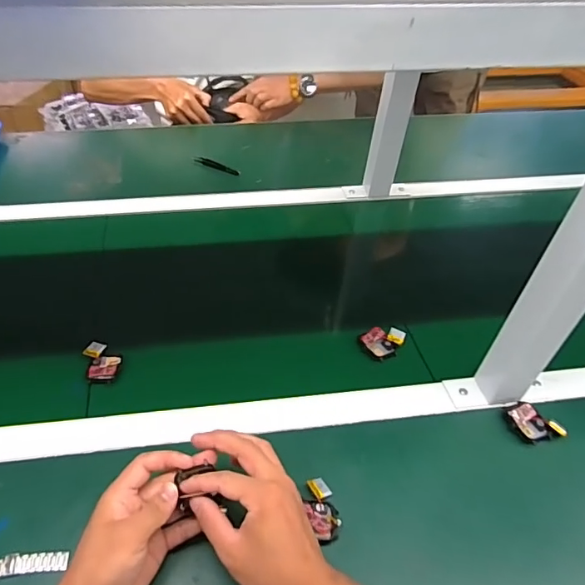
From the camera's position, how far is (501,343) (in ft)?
1.733

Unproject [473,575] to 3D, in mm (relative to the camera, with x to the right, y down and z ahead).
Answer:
(157, 251, 442)

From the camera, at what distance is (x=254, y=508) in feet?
1.190

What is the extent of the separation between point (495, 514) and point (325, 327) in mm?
716

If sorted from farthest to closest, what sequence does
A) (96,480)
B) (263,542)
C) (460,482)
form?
(460,482) > (96,480) > (263,542)

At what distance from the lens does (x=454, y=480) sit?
0.498m

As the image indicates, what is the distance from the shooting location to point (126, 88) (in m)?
1.056

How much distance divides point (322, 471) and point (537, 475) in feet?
0.712

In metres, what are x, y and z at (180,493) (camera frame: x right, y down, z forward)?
(-0.096, 0.169, 0.395)

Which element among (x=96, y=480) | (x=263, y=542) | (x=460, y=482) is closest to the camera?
(x=263, y=542)

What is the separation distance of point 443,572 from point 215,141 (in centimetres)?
97.1

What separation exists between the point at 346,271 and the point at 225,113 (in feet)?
1.509

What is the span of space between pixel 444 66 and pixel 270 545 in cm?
35.8

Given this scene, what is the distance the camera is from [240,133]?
1.132 m

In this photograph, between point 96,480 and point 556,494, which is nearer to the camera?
point 96,480

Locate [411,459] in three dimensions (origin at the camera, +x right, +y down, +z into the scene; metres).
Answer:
(0.118, 0.173, 0.507)

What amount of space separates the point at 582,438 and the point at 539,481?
0.081 m

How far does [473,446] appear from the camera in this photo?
0.526 meters

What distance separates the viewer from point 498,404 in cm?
56.2

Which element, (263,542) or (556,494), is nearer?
(263,542)

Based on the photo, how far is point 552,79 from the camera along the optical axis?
2501 millimetres

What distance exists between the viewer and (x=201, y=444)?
413 mm

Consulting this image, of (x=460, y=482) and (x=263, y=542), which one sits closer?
(x=263, y=542)
